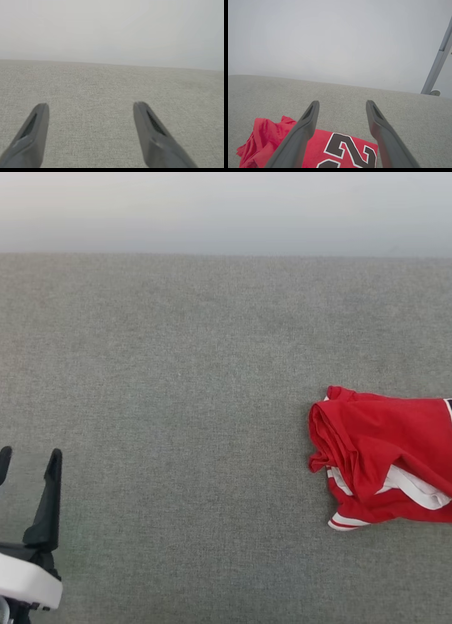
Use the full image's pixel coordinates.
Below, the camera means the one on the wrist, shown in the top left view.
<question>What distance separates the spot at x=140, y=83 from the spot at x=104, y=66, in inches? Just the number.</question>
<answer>3.6</answer>
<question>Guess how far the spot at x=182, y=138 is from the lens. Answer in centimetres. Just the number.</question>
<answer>28.2</answer>
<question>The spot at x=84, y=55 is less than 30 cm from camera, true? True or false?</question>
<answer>False.</answer>
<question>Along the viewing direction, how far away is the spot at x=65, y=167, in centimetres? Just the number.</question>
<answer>22.4</answer>
